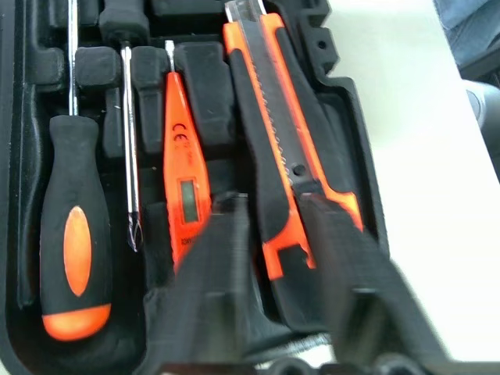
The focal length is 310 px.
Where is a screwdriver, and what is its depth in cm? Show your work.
Location: (184, 167)
Edge pixels: (164, 155), (202, 151)
Apparent span = sqrt((202 - 164)^2 + (155 - 151)^2) = 38 px
Real span ≈ 1.5 cm
Depth = focal length * real span / apparent span = 310 * 1.5 / 38 = 12.2 cm
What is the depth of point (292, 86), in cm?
13.6
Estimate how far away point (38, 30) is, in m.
0.14
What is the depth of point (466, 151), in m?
0.17
